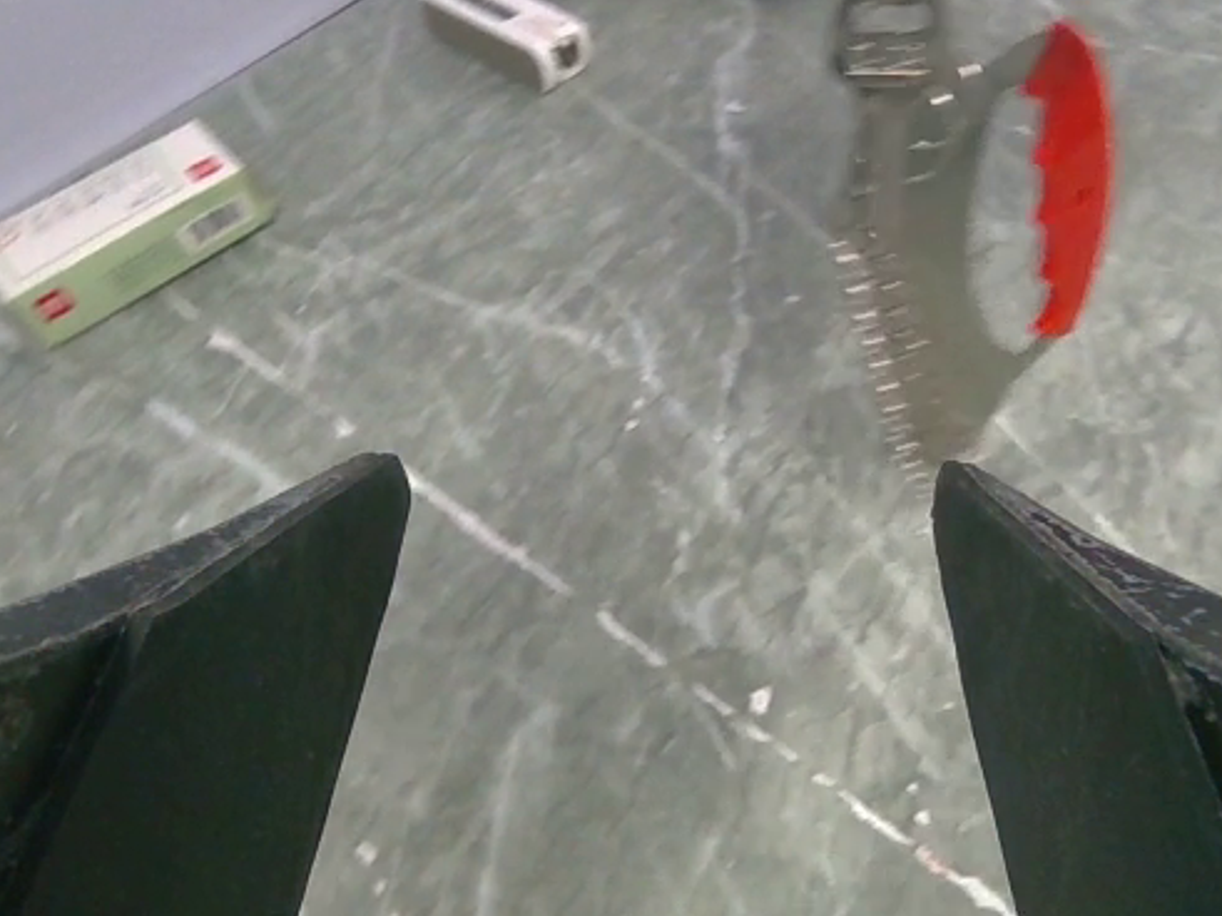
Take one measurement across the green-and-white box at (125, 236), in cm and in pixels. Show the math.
Physical span ≈ 6.0 cm
Edges: (91, 175), (154, 288)
Span in pixels = √((154 - 91)² + (288 - 175)²) = 129 px
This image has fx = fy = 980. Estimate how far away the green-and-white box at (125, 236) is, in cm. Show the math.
Distance from the camera = focal length · physical span / span in pixels = 980 · 6.0 / 129 = 45.6 cm
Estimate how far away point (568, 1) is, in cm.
58.4
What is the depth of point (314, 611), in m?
0.12
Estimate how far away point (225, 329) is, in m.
0.43
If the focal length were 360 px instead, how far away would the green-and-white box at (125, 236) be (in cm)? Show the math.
Distance from the camera = focal length · physical span / span in pixels = 360 · 6.0 / 129 = 16.7 cm
